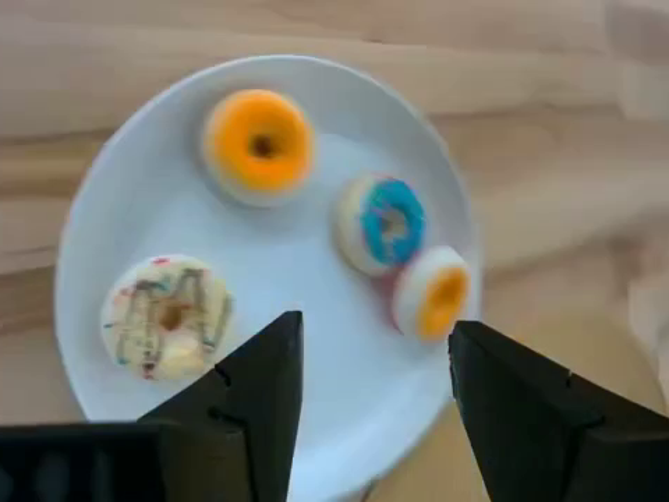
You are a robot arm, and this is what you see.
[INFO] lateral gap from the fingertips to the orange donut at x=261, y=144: 4.3 centimetres to the left
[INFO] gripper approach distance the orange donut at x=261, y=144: 9.2 centimetres
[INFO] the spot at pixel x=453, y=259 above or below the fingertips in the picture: above
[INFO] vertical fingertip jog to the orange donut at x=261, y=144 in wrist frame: 3.5 centimetres up
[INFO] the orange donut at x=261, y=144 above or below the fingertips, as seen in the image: above
